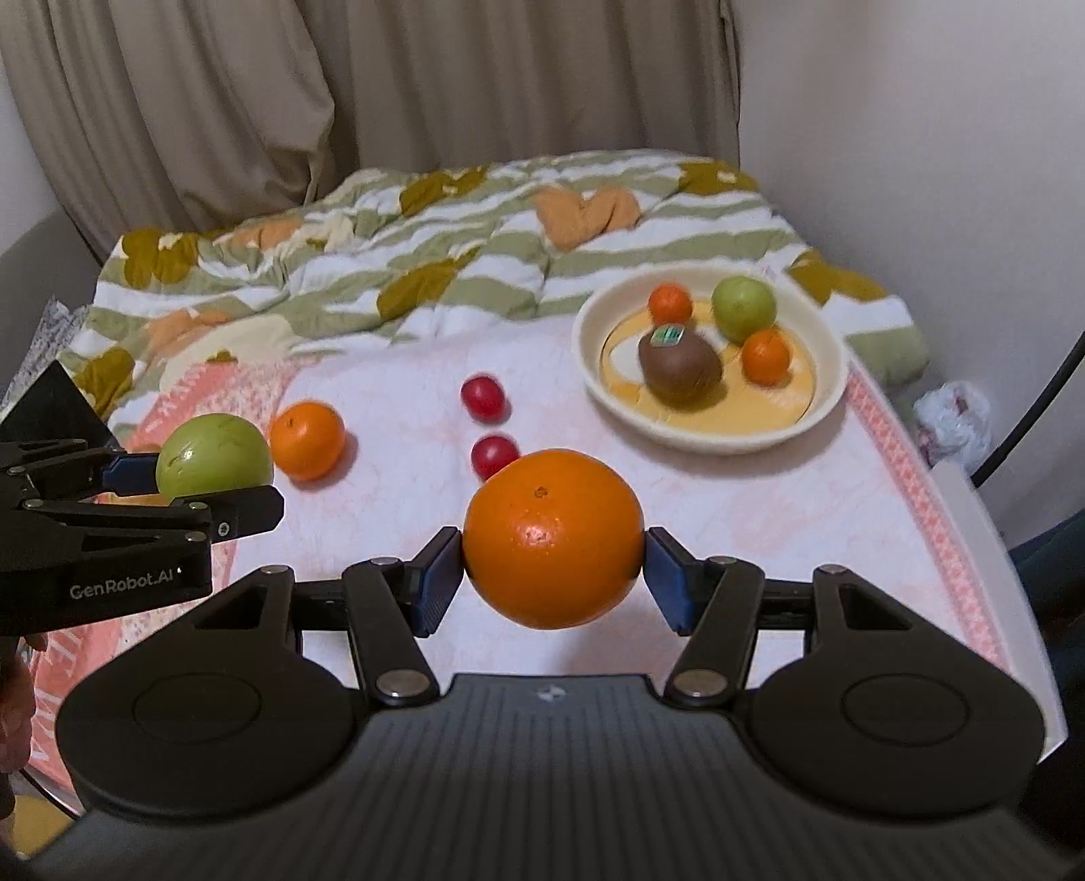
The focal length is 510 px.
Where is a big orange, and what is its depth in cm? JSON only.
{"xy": [555, 527], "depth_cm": 12.2}
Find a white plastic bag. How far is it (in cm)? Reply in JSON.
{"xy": [951, 414], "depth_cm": 61.6}
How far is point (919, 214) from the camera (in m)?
0.65
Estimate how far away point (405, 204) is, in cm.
110.0
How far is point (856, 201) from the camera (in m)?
0.82
